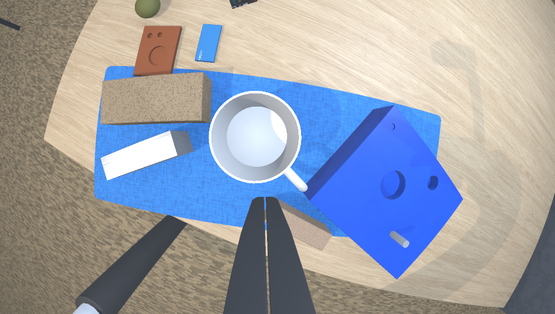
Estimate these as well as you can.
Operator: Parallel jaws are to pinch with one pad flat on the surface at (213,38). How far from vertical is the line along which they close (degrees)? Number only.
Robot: 0
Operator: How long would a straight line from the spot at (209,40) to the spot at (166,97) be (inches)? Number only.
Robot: 4.5
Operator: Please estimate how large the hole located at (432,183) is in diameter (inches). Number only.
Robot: 0.9
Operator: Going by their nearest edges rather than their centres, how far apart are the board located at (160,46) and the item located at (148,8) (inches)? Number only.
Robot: 0.5
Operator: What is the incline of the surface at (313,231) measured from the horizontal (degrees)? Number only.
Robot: 0
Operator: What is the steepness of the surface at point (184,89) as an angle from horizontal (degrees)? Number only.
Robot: 0
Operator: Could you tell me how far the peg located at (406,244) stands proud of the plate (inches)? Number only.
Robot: 1.5
